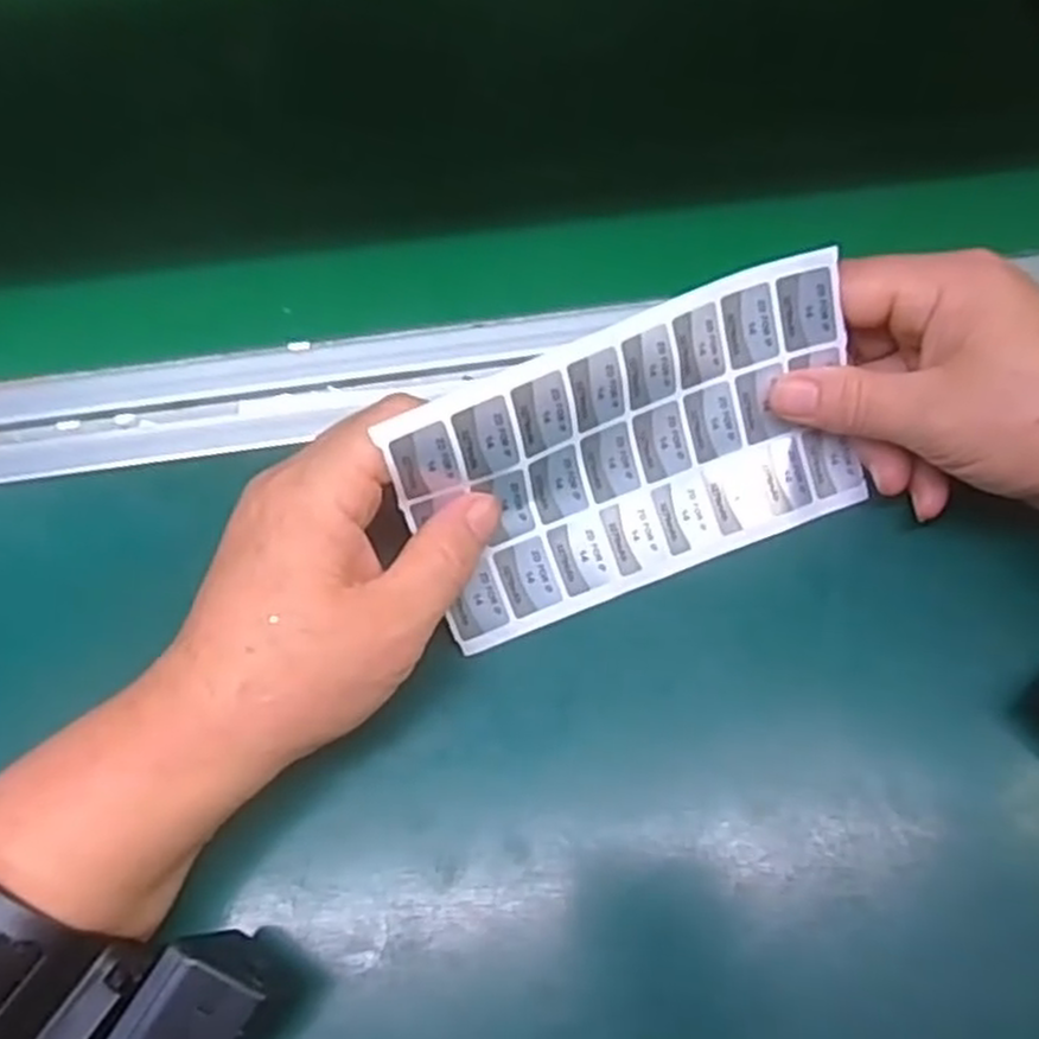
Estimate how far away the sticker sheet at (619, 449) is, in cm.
29.5
